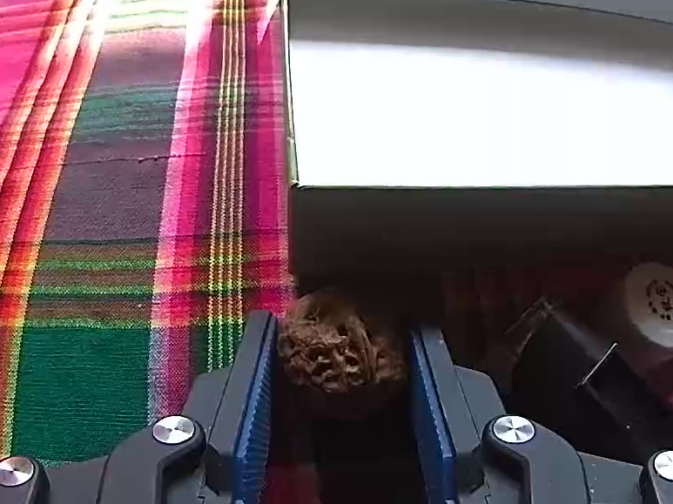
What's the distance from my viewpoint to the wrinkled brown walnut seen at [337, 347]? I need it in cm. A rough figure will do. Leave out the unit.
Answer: 11
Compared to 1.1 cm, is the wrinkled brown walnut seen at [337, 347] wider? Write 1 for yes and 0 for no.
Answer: 1
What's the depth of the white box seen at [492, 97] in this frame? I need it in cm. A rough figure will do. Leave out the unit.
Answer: 19
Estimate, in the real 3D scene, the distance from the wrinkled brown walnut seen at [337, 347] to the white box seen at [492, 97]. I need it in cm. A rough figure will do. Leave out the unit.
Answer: 12
